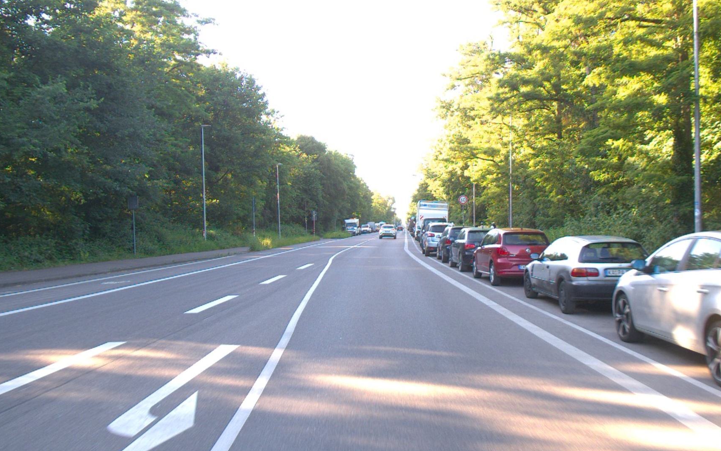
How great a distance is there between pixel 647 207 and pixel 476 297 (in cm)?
1330

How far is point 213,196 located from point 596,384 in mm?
57040

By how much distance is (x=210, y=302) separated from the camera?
44.8 feet

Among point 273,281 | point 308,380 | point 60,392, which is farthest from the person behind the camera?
point 273,281

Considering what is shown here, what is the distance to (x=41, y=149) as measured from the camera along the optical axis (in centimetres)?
2363

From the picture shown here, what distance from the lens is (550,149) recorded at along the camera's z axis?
38.4 m

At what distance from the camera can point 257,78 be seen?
6032 centimetres

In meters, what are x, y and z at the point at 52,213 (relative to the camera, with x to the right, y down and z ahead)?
(-13.89, -0.50, 31.19)

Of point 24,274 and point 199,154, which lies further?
point 199,154

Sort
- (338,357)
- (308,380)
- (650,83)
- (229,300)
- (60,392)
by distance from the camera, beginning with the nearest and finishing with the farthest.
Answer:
(60,392) → (308,380) → (338,357) → (229,300) → (650,83)

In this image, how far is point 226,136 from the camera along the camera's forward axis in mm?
56419

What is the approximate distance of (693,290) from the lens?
7283 millimetres

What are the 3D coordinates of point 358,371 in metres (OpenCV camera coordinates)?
(-0.02, 1.47, 7.25)

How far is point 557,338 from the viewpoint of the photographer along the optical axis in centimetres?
926

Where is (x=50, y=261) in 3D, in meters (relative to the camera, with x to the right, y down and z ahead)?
(-13.44, 1.50, 29.97)

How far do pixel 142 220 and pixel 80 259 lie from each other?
328 inches

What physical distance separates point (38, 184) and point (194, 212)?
30.5 metres

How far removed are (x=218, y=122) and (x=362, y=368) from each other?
175 ft

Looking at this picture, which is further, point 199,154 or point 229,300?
point 199,154

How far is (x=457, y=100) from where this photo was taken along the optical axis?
238ft

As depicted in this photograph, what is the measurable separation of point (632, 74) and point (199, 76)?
37.1m

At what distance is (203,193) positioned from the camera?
57648mm

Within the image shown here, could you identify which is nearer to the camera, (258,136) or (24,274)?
(24,274)
